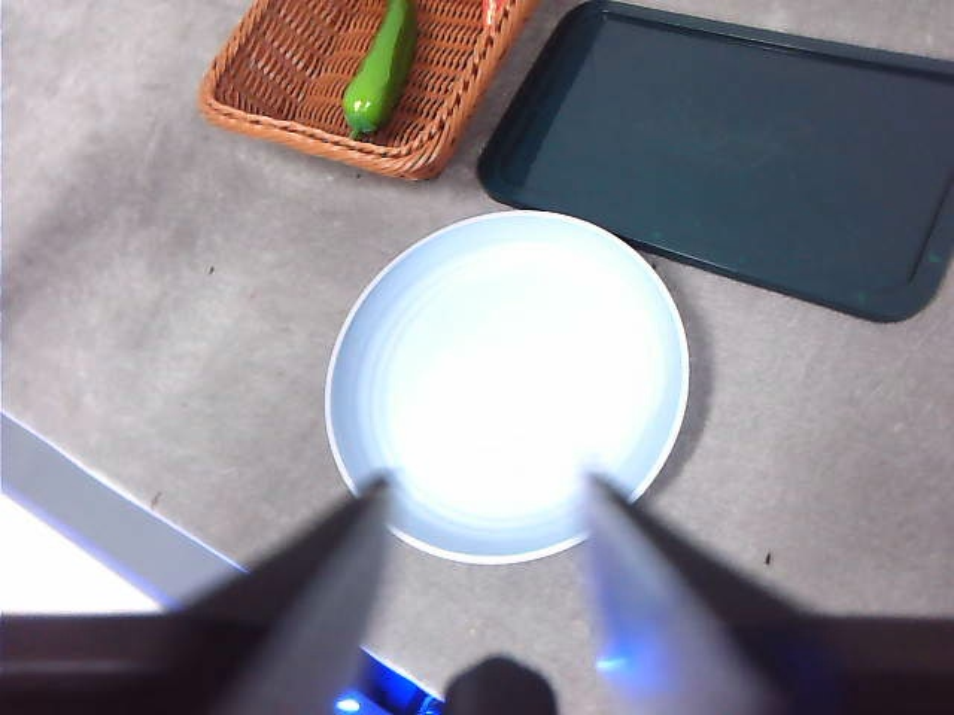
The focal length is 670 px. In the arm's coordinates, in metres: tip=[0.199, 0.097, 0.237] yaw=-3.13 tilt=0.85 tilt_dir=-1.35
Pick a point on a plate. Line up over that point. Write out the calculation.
Plate: pixel (512, 358)
Going straight down, the gripper lands at: (595, 623)
Error right in the picture ≈ -0.037 m
Error up in the picture ≈ 0.139 m
Picture right, in the arm's axes = (cos(yaw), sin(yaw)) = (cos(-3.13), sin(-3.13)) = (-1.000, -0.012)
Picture up, in the arm's axes = (-sin(yaw), cos(yaw)) = (0.012, -1.000)
Move = error right · picture right + error up · picture up = -0.037 · (-1.000, -0.012) + 0.139 · (0.012, -1.000) = (0.039, -0.139) m
Goal = tip + move = (0.199, 0.097) + (0.039, -0.139) = (0.238, -0.042) m
Distance to move = √(0.039² + (-0.139)²) = 0.144 m
Lined up before the move (within 0.02 m)? 0.144 ≥ 0.02, so no
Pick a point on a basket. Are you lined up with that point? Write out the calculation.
Basket: pixel (279, 75)
Going straight down, the gripper lands at: (595, 623)
Error right in the picture ≈ -0.191 m
Error up in the picture ≈ 0.353 m
Picture right, in the arm's axes = (cos(yaw), sin(yaw)) = (cos(-3.13), sin(-3.13)) = (-1.000, -0.012)
Picture up, in the arm's axes = (-sin(yaw), cos(yaw)) = (0.012, -1.000)
Move = error right · picture right + error up · picture up = -0.191 · (-1.000, -0.012) + 0.353 · (0.012, -1.000) = (0.195, -0.351) m
Goal = tip + move = (0.199, 0.097) + (0.195, -0.351) = (0.394, -0.254) m
Distance to move = √(0.195² + (-0.351)²) = 0.402 m
Lined up (within 0.02 m)? 0.402 ≥ 0.02, so no
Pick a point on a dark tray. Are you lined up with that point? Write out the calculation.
Dark tray: pixel (780, 163)
Going straight down, the gripper lands at: (595, 623)
Error right in the picture ≈ 0.121 m
Error up in the picture ≈ 0.240 m
Picture right, in the arm's axes = (cos(yaw), sin(yaw)) = (cos(-3.13), sin(-3.13)) = (-1.000, -0.012)
Picture up, in the arm's axes = (-sin(yaw), cos(yaw)) = (0.012, -1.000)
Move = error right · picture right + error up · picture up = 0.121 · (-1.000, -0.012) + 0.240 · (0.012, -1.000) = (-0.118, -0.241) m
Goal = tip + move = (0.199, 0.097) + (-0.118, -0.241) = (0.081, -0.144) m
Distance to move = √((-0.118)² + (-0.241)²) = 0.268 m
Lined up (within 0.02 m)? 0.268 ≥ 0.02, so no
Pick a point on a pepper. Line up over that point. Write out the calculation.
Pepper: pixel (373, 96)
Going straight down, the gripper lands at: (595, 623)
Error right in the picture ≈ -0.114 m
Error up in the picture ≈ 0.307 m
Picture right, in the arm's axes = (cos(yaw), sin(yaw)) = (cos(-3.13), sin(-3.13)) = (-1.000, -0.012)
Picture up, in the arm's axes = (-sin(yaw), cos(yaw)) = (0.012, -1.000)
Move = error right · picture right + error up · picture up = -0.114 · (-1.000, -0.012) + 0.307 · (0.012, -1.000) = (0.118, -0.306) m
Goal = tip + move = (0.199, 0.097) + (0.118, -0.306) = (0.317, -0.209) m
Distance to move = √(0.118² + (-0.306)²) = 0.328 m
Lined up before the move (within 0.02 m)? 0.328 ≥ 0.02, so no
